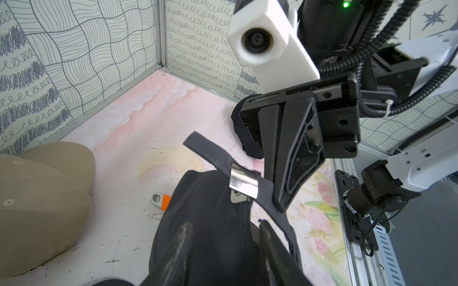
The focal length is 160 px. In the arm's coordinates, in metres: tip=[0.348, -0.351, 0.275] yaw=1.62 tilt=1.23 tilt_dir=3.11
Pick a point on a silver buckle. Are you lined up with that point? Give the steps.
Silver buckle: pixel (243, 182)
Spot straight below the gripper: (196, 276)
Offset right in the image: about 0.007 m
Offset up in the image: about 0.021 m
Image right, in the arm's axes = (cos(yaw), sin(yaw)) = (cos(1.62), sin(1.62)) = (-0.049, 0.999)
Image up, in the arm's axes = (-sin(yaw), cos(yaw)) = (-0.999, -0.049)
Move = offset right * image right + offset up * image up = 0.007 * (-0.049, 0.999) + 0.021 * (-0.999, -0.049) = (-0.021, 0.006) m
Goal = tip + move = (0.348, -0.351) + (-0.021, 0.006) = (0.327, -0.345) m
Length of the move = sqrt((-0.021)^2 + 0.006^2) = 0.022 m
Lined up (within 0.02 m)? 0.022 >= 0.02, so no
